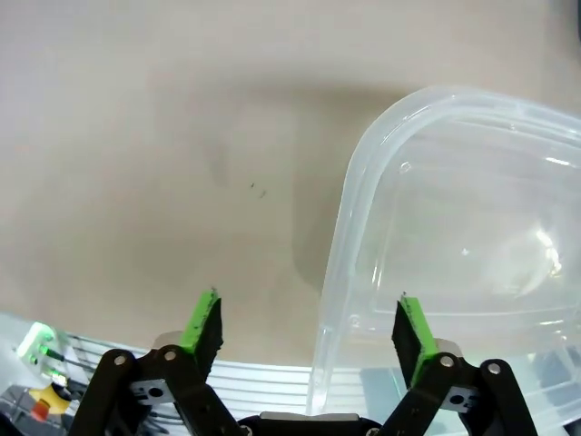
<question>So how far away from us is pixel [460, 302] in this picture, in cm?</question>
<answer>23.1cm</answer>
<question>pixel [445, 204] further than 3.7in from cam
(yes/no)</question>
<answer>yes</answer>
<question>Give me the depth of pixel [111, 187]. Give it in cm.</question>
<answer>19.8cm</answer>
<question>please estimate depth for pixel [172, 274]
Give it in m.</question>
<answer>0.225m</answer>
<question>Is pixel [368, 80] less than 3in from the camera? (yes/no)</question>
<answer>no</answer>
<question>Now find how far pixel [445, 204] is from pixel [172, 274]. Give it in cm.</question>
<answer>19.4cm</answer>
